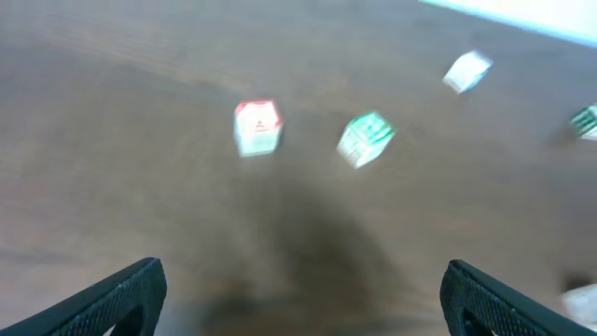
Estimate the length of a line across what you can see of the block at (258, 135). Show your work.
Real size: about 4.4 cm
Opposite edges: (256, 101), (260, 154)
Apparent size = sqrt((260 - 256)^2 + (154 - 101)^2) = 53 px
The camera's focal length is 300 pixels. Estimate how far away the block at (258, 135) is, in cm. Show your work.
Distance = focal length * real size / apparent size = 300 * 4.4 / 53 = 24.9 cm
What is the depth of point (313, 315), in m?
0.19
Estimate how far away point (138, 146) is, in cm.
23.9
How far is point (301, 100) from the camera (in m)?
0.31
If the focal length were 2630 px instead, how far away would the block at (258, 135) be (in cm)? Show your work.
Distance = focal length * real size / apparent size = 2630 * 4.4 / 53 = 218.3 cm
